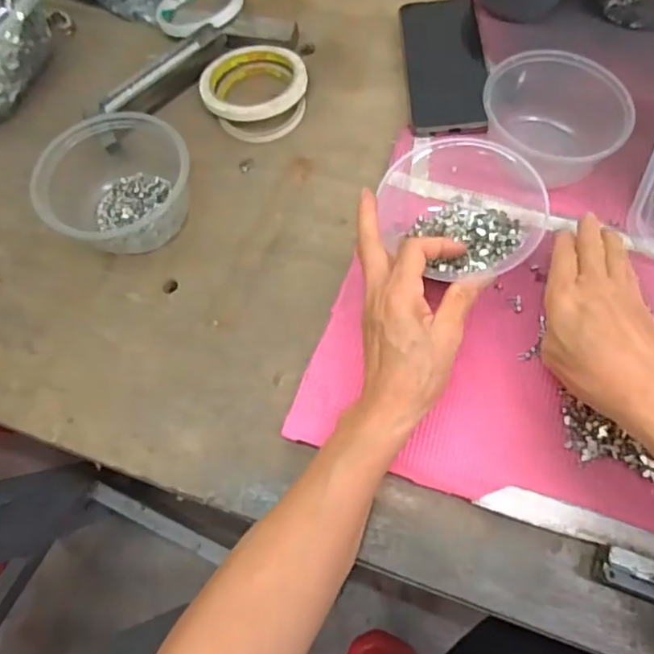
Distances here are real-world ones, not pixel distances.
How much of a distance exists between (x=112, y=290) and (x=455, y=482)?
1.001 ft

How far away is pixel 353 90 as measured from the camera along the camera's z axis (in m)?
0.536

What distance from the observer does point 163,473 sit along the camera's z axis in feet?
1.407

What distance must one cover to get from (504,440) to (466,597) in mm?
103

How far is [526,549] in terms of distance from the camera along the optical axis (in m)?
0.385

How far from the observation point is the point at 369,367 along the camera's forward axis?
388 mm

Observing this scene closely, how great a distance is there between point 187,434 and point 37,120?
333 mm

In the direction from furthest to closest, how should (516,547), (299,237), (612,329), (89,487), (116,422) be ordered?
(89,487)
(299,237)
(116,422)
(516,547)
(612,329)

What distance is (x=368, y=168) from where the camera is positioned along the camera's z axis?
50.5 centimetres

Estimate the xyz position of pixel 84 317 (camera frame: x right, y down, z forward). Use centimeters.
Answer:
(-18.8, -0.9, 48.0)

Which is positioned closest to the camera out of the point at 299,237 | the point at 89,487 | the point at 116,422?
the point at 116,422

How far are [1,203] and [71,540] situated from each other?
0.746 meters

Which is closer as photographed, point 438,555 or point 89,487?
point 438,555

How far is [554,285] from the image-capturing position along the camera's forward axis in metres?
0.368

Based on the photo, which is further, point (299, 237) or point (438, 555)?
point (299, 237)

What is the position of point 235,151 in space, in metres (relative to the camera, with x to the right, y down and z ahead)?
(-0.081, -0.159, 0.529)

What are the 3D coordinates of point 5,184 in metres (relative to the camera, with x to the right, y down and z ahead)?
(-0.276, -0.125, 0.530)

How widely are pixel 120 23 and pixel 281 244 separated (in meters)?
0.315

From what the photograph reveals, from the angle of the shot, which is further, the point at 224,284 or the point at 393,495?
the point at 224,284

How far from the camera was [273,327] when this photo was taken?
46.0cm

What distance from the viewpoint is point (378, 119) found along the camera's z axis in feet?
1.704

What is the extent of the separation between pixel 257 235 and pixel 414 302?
0.177 metres

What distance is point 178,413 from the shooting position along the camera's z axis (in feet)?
1.442
